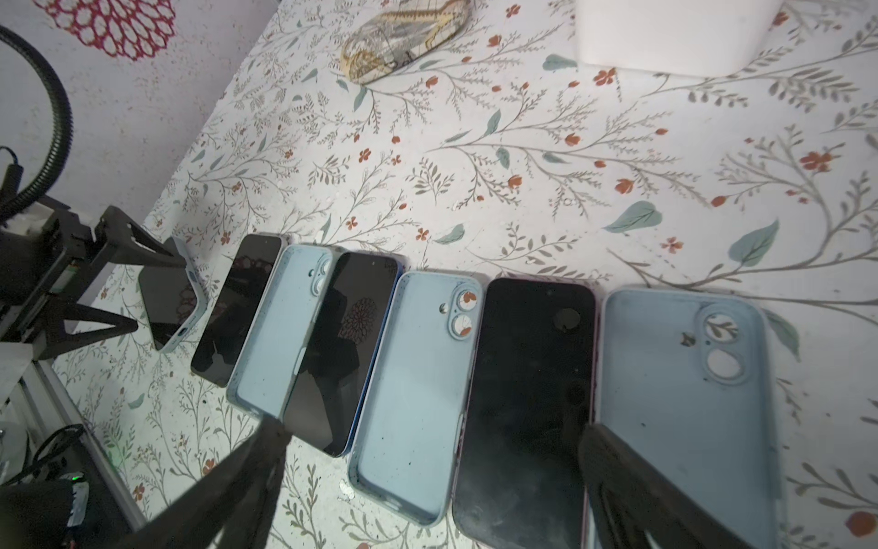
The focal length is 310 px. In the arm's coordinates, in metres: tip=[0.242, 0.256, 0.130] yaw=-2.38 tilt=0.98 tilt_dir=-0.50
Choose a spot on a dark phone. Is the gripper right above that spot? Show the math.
Dark phone: pixel (519, 488)
Spot straight below the gripper: (508, 432)
Offset right in the picture ≈ 0.003 m
Offset up in the picture ≈ -0.027 m
Picture right, in the arm's axes = (cos(yaw), sin(yaw)) = (cos(-2.38), sin(-2.38)) = (-0.724, -0.690)
Picture up, in the arm's axes = (-sin(yaw), cos(yaw)) = (0.690, -0.724)
Move = offset right * picture right + offset up * picture up = 0.003 * (-0.724, -0.690) + (-0.027) * (0.690, -0.724) = (-0.021, 0.017) m
Target = tip + move = (0.242, 0.256) + (-0.021, 0.017) = (0.221, 0.273) m
Length of the move = sqrt((-0.021)^2 + 0.017^2) = 0.027 m
Lined up (within 0.02 m)? 0.027 >= 0.02, so no
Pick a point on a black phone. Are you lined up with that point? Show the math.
Black phone: pixel (324, 403)
Spot straight below the gripper: (508, 432)
Offset right in the picture ≈ -0.141 m
Offset up in the picture ≈ 0.019 m
Picture right, in the arm's axes = (cos(yaw), sin(yaw)) = (cos(-2.38), sin(-2.38)) = (-0.724, -0.690)
Picture up, in the arm's axes = (-sin(yaw), cos(yaw)) = (0.690, -0.724)
Move = offset right * picture right + offset up * picture up = -0.141 * (-0.724, -0.690) + 0.019 * (0.690, -0.724) = (0.115, 0.084) m
Target = tip + move = (0.242, 0.256) + (0.115, 0.084) = (0.357, 0.340) m
Length of the move = sqrt(0.115^2 + 0.084^2) = 0.142 m
Lined up (within 0.02 m)? 0.142 >= 0.02, so no
